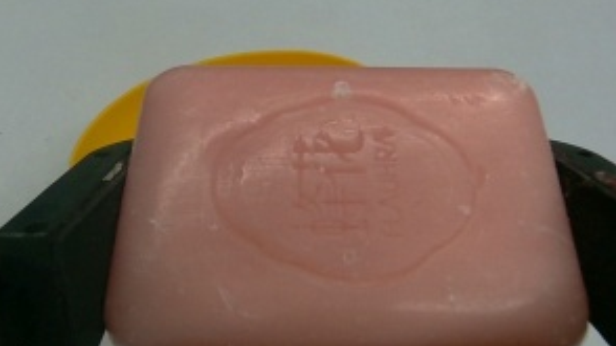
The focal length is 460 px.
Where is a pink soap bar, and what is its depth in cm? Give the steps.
Position in the image: (344, 235)
Opposite edges: (123, 214), (567, 217)
Size in the image = sqrt((567 - 123)^2 + (217 - 214)^2) = 444 px
True size ≈ 7.3 cm
Depth = focal length * true size / size in the image = 460 * 7.3 / 444 = 7.6 cm
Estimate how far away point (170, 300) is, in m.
0.068
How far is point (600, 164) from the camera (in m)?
0.079
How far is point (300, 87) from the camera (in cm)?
8.1
